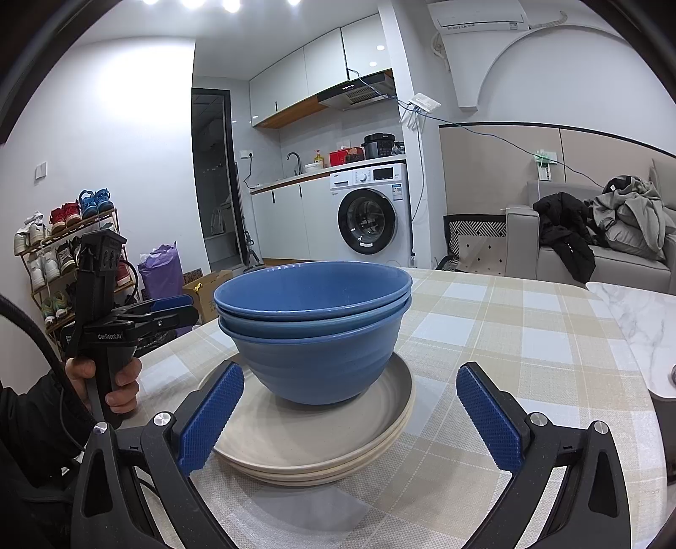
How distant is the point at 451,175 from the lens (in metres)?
2.115

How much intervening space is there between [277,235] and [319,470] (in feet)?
9.964

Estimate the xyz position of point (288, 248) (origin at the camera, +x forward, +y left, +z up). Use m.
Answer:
(2.924, 0.716, 0.502)

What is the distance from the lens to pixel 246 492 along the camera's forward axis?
0.529 feet

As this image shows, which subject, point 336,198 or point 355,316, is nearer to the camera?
point 355,316

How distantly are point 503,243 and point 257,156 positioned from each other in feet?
10.218

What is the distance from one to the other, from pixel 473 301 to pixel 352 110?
2824mm

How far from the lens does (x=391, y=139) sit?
2.089 meters

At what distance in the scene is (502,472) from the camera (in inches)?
5.86

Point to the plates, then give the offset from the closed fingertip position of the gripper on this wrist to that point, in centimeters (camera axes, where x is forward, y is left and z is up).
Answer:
[317, 439], offset (7.2, 3.0, -9.5)

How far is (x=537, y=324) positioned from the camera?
0.346 meters

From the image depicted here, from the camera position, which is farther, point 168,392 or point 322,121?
point 322,121

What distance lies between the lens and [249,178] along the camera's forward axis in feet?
9.739

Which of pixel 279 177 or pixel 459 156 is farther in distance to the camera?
pixel 279 177

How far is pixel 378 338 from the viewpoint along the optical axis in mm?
188

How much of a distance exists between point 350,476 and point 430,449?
0.247 feet

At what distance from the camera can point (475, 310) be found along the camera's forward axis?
43.6cm

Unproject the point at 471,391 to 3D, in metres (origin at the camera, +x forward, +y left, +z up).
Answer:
(0.094, -0.051, -0.042)
